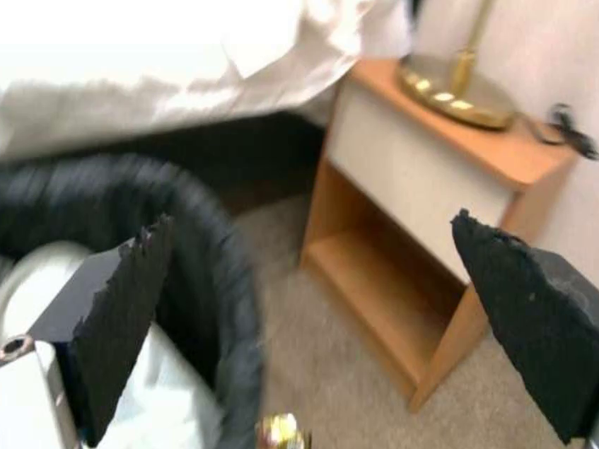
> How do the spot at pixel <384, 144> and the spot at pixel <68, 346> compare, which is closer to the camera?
Closer: the spot at pixel <68, 346>
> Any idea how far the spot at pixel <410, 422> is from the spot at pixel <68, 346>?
It's about 77.0cm.
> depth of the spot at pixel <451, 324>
The camera is 63.1cm from the spot at pixel <451, 324>.
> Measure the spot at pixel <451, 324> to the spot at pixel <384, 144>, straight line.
Estimated: 27.8cm.
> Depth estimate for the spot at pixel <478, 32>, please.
Roughly 63.1cm from the viewpoint.
